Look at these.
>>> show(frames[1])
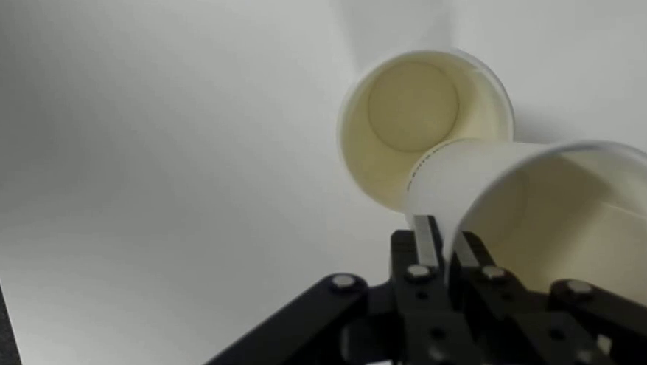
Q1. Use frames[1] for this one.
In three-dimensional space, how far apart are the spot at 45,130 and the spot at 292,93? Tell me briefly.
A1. The distance is about 17.2 centimeters.

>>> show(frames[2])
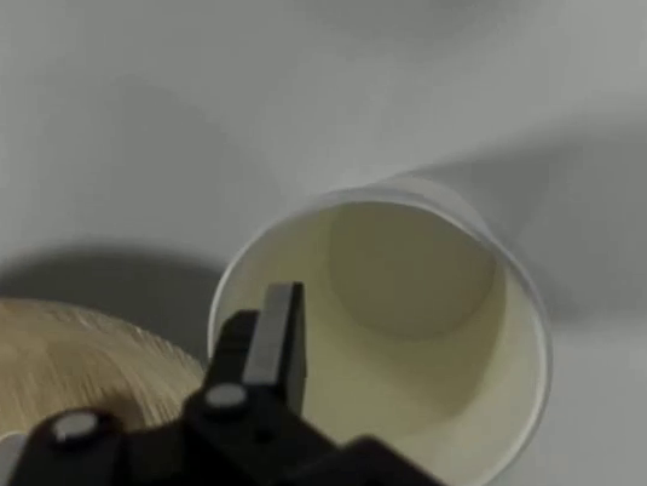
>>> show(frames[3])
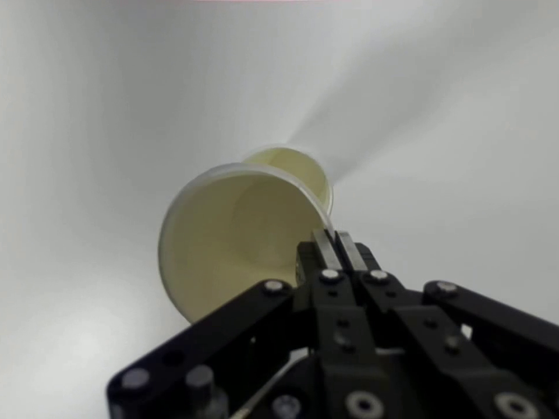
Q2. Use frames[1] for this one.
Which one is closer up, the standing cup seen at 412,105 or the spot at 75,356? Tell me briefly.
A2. That would be the standing cup seen at 412,105.

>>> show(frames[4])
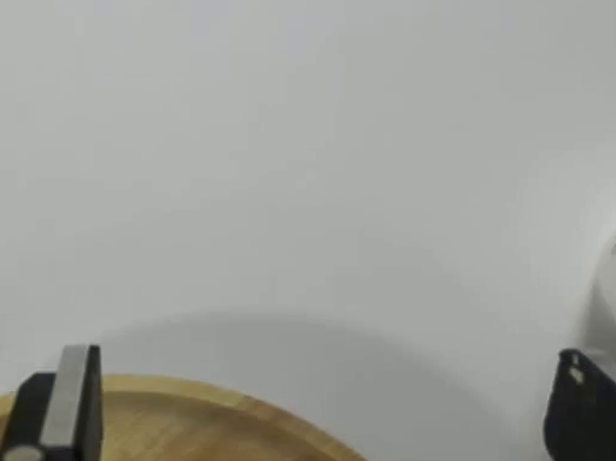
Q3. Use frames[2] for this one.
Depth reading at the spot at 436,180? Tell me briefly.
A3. 26.5 centimeters.

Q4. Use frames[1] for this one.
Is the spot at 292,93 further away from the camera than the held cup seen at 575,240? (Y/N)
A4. Y

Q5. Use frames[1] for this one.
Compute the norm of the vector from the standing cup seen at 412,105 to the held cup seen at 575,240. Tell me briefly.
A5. About 13.9 centimeters.

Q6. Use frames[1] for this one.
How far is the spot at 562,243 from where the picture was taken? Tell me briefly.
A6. I'd estimate 21.1 centimeters.

